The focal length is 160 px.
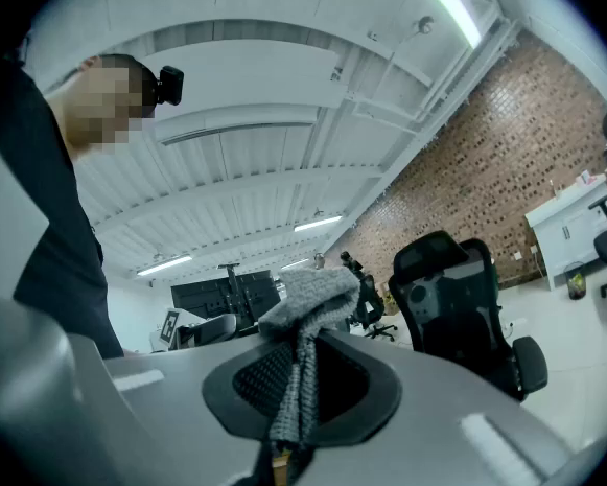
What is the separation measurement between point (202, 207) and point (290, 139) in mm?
1665

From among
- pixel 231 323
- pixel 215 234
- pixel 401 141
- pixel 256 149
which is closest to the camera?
pixel 231 323

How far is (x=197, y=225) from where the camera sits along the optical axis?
255.0cm

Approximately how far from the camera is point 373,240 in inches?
143.25

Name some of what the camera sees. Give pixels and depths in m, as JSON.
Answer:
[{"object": "grey cloth", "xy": [312, 296], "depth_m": 0.093}]

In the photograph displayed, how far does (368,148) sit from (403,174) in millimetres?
824

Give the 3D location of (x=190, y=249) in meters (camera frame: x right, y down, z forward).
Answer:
(-2.511, 0.127, 3.109)

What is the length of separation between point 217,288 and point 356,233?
3589mm

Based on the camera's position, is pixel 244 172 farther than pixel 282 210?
No

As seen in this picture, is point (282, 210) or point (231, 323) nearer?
point (231, 323)

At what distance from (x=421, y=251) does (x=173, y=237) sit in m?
3.557

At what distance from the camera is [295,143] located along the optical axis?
6.190 ft

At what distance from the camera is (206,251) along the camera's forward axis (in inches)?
128.15

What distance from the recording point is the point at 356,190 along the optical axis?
11.492 ft

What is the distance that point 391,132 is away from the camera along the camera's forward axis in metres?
2.115

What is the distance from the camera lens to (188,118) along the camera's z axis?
2.977 feet

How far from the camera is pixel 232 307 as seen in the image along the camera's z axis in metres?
1.487

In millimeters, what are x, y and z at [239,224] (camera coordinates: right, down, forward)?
(-1279, -381, 3054)
